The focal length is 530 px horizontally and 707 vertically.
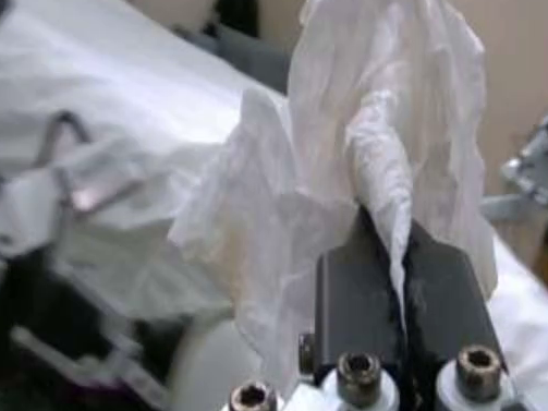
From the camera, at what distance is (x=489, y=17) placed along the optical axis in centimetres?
315.8

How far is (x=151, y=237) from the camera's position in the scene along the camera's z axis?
0.599m

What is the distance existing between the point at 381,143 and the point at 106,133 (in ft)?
1.795

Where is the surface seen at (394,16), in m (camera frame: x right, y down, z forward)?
(0.033, -0.038, 0.140)

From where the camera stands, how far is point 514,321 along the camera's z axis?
0.578m

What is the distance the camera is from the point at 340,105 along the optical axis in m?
0.142

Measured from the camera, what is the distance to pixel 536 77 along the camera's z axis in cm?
311.9

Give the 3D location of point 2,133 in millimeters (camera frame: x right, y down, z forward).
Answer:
(-300, -60, 635)

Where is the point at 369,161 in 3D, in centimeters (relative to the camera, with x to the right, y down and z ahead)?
(2.3, -0.8, 12.2)

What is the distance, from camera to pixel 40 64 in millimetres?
649

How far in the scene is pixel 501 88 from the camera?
313.5 cm

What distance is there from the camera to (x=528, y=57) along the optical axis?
3128 millimetres

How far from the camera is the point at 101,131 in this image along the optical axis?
24.69 inches
